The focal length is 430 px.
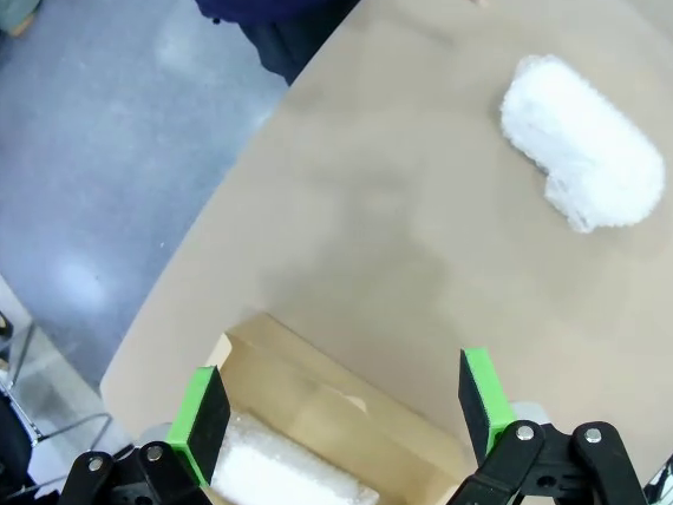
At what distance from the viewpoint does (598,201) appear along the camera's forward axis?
0.976 ft

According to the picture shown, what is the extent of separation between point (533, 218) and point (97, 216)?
1.614 m

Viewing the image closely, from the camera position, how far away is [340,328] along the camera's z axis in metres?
0.411

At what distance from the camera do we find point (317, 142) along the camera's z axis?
0.406m

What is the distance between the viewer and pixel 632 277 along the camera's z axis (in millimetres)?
359

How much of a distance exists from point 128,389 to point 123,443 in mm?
1405

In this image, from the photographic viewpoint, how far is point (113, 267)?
1.504 m

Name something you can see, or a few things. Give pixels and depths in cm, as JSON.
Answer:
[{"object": "tan table", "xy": [404, 231], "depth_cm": 39.6}, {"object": "open brown cardboard box", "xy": [311, 372], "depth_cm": 35.1}]

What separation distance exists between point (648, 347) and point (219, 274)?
460mm

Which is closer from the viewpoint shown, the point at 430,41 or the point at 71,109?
the point at 430,41

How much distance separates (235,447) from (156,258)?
48.50 inches

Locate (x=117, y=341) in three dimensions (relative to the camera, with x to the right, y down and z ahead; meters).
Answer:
(-0.858, 0.351, 1.508)

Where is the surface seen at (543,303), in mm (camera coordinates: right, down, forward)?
(199, 50, 377)

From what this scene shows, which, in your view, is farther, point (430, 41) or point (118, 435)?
point (118, 435)

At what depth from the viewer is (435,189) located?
1.278 ft

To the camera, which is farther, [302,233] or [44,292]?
[44,292]

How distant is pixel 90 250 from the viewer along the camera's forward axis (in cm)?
152.7

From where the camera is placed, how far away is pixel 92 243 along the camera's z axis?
60.00 inches
